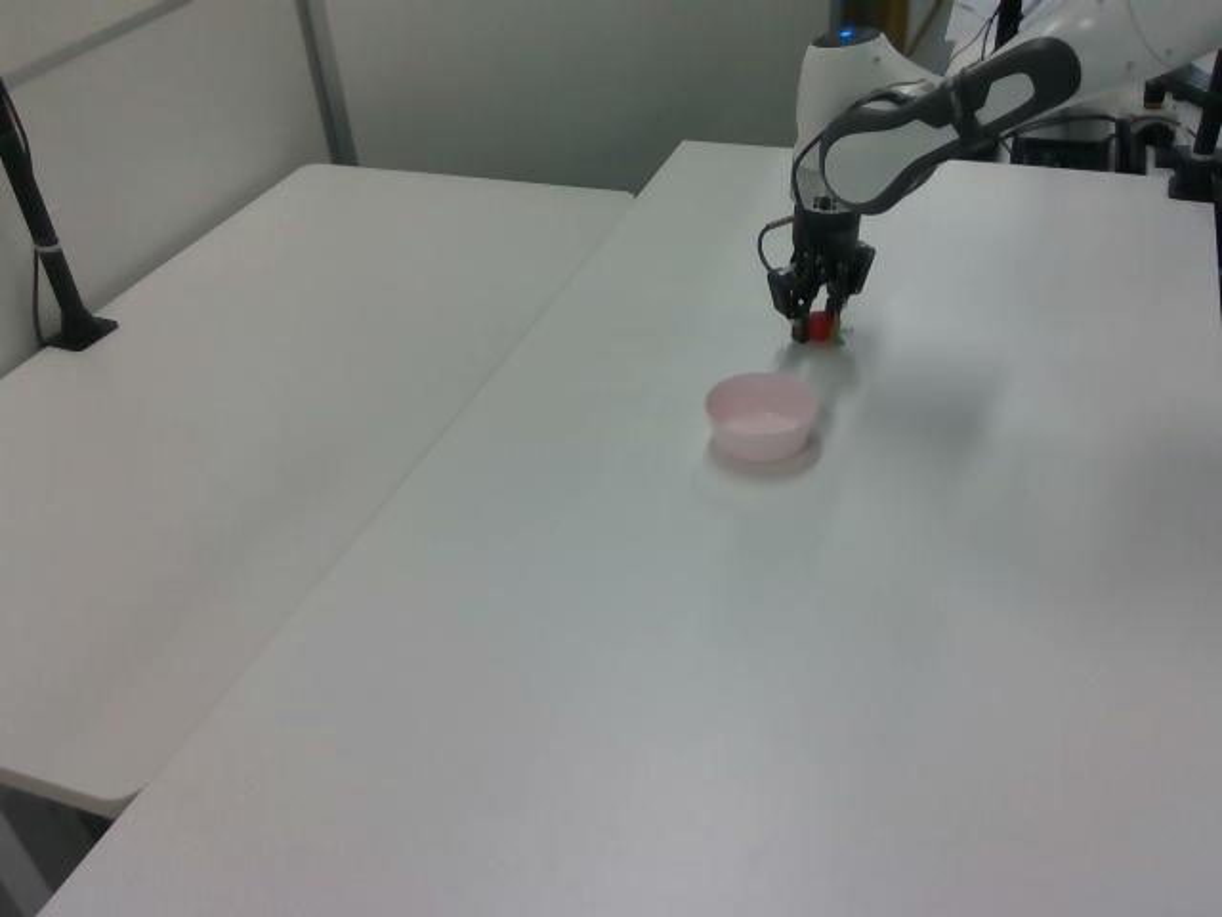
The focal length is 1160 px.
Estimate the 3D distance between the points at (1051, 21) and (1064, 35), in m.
0.019
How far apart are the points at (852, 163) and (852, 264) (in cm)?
28.8
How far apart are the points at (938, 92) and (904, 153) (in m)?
0.061
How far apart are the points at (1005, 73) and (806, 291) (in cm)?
39.1
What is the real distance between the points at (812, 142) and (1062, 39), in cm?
29.8
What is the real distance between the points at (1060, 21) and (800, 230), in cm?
37.5
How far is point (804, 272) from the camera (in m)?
1.319
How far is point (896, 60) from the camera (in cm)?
115.4
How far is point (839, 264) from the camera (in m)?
1.328
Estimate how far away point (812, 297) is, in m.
1.339
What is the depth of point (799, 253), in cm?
131.0
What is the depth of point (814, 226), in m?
1.276
